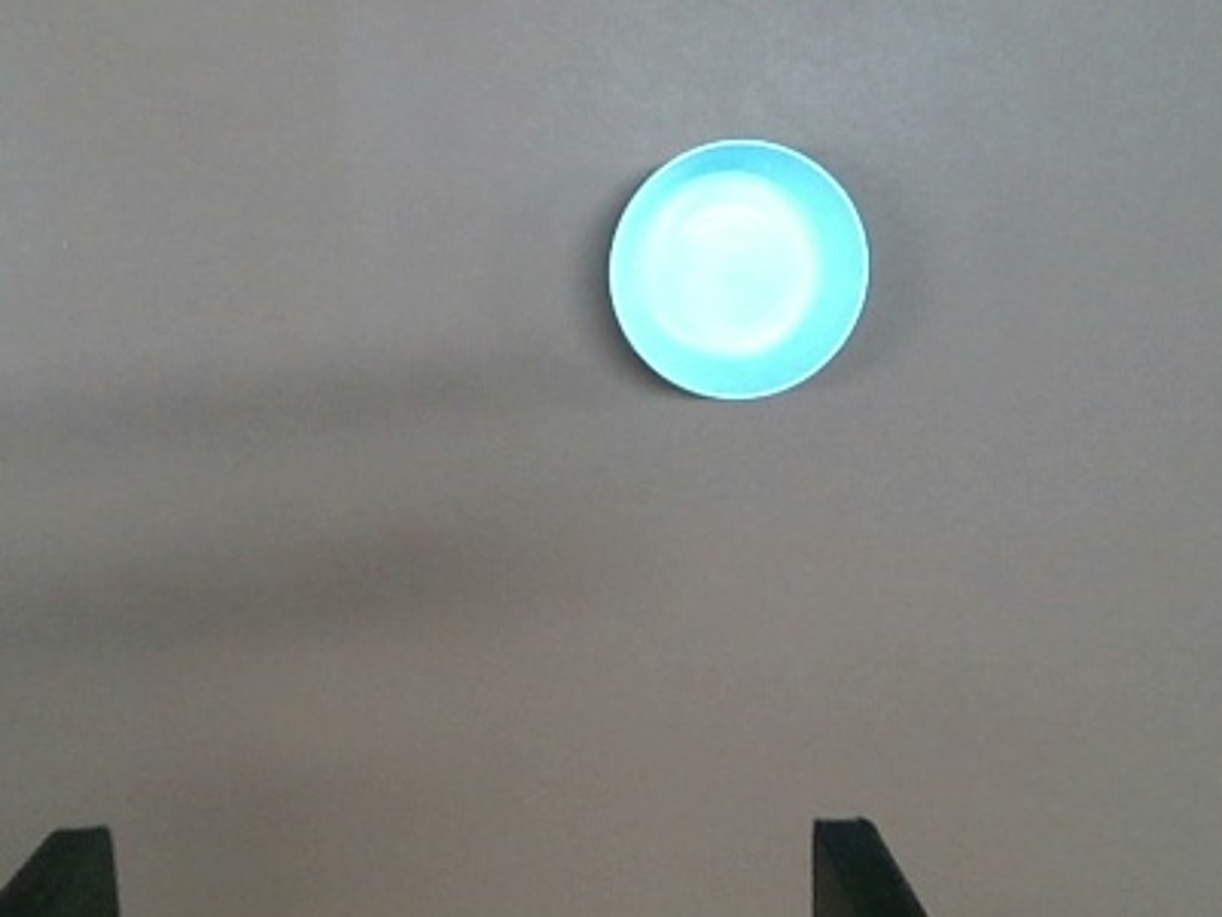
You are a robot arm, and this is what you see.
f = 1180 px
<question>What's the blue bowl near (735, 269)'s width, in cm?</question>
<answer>12.4 centimetres</answer>
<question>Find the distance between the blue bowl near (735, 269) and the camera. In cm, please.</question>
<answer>57.8 centimetres</answer>
